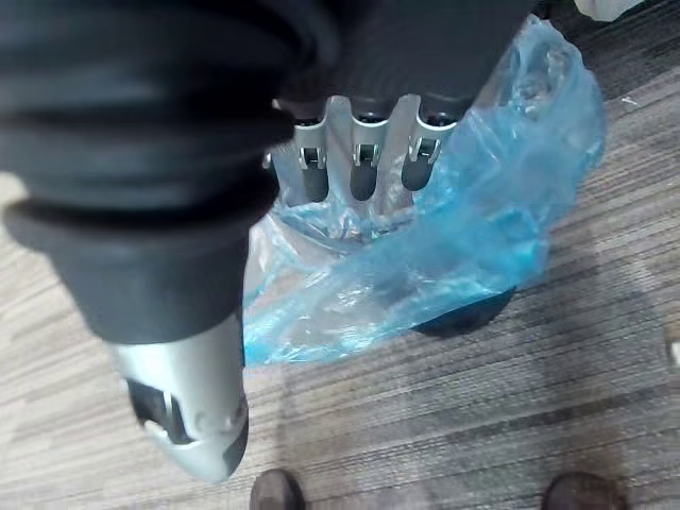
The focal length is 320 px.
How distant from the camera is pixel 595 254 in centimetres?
37.1

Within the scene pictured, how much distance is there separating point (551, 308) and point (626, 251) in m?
0.103

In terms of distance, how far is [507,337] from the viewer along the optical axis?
37.3 cm

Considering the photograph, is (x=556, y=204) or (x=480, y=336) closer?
(x=556, y=204)

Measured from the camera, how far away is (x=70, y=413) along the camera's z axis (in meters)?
0.653

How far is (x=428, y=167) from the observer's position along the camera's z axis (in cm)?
12.7

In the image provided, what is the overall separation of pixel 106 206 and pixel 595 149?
0.759ft

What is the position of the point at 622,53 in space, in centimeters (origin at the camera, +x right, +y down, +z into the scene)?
(40.5, -29.1, 43.6)

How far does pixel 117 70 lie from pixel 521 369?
417 mm

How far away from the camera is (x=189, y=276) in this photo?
2.02 inches

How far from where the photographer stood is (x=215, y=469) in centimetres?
9.4

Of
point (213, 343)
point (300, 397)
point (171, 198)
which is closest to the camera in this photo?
point (171, 198)

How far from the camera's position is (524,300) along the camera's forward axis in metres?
0.383

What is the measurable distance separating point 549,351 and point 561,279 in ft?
0.283

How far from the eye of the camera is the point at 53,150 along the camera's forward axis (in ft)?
0.119

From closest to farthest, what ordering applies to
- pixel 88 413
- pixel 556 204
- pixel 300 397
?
pixel 556 204, pixel 300 397, pixel 88 413

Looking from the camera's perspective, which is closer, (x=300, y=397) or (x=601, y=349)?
(x=601, y=349)

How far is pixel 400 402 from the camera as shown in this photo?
39.0 cm

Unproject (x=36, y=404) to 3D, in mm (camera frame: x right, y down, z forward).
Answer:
(-649, 311, 716)

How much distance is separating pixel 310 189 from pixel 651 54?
54.3cm

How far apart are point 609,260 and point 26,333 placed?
127.6cm

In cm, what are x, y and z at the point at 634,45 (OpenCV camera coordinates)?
(42.0, -30.1, 43.1)

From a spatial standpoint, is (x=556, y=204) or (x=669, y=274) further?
(x=669, y=274)
